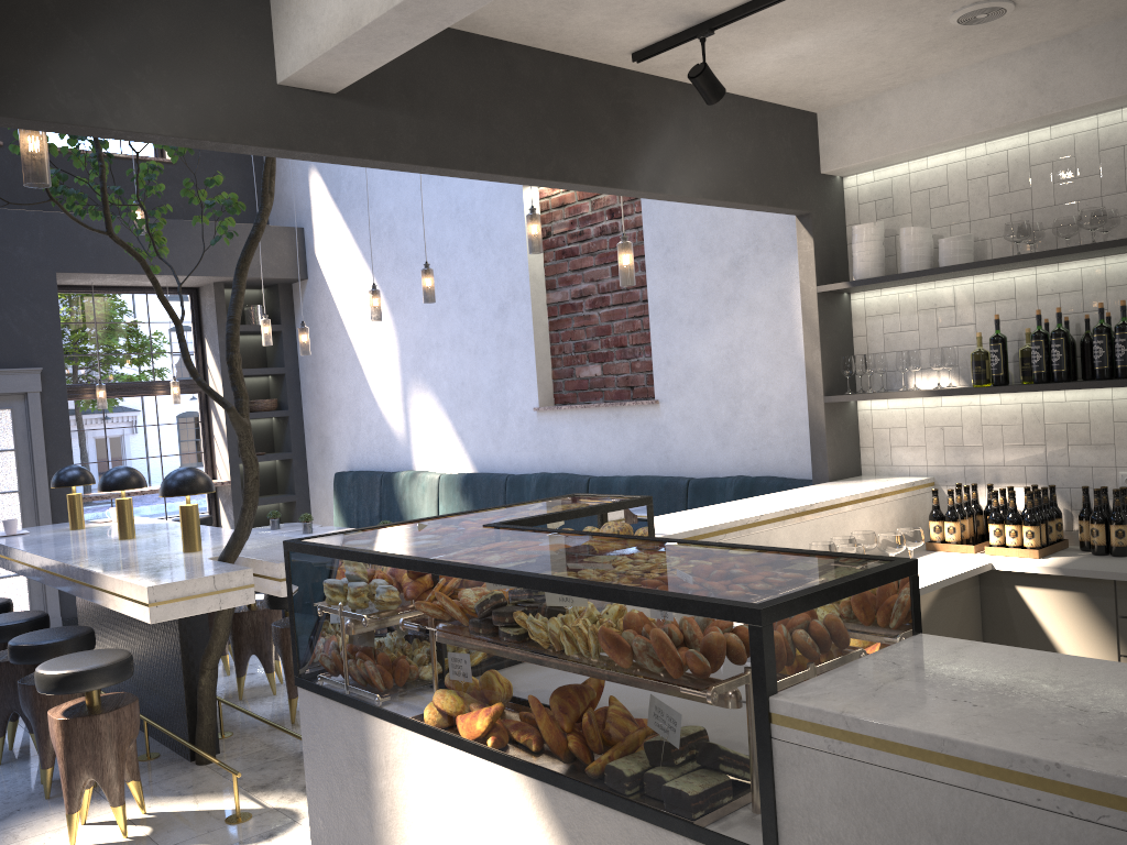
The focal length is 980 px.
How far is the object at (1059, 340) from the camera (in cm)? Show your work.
Endpoints: (1058, 306), (1062, 382)
Physical size ≈ 32.2 cm
Size in the image = √((1062 − 1058)² + (382 − 306)²) = 76 px
Depth = focal length × physical size / size in the image = 980 × 32.2 / 76 = 415.2 cm
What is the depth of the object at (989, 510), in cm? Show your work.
Endpoints: (990, 483), (990, 544)
Physical size ≈ 28.1 cm
Size in the image = 544 − 483 = 61 px
Depth = focal length × physical size / size in the image = 980 × 28.1 / 61 = 451.4 cm
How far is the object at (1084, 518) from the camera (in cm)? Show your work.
Endpoints: (1085, 485), (1084, 551)
Physical size ≈ 28.3 cm
Size in the image = √((1085 − 1084)² + (551 − 485)²) = 66 px
Depth = focal length × physical size / size in the image = 980 × 28.3 / 66 = 420.2 cm
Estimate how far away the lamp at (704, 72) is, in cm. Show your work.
Endpoints: (699, 37), (722, 98)
Physical size ≈ 23.9 cm
Size in the image = √((722 − 699)² + (98 − 37)²) = 65 px
Depth = focal length × physical size / size in the image = 980 × 23.9 / 65 = 360.3 cm
